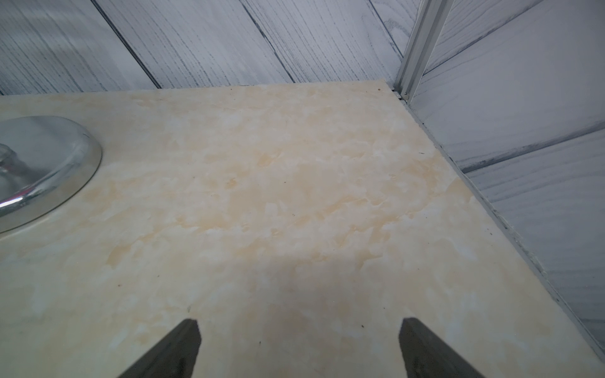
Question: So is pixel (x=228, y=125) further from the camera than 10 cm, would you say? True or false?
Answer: true

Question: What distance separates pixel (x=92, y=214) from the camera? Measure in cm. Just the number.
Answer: 19.5

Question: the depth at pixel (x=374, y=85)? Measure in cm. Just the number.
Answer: 35.3

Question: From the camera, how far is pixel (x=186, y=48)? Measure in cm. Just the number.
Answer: 32.6

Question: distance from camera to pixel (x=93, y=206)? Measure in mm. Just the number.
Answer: 199

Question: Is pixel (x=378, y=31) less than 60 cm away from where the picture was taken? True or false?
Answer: true

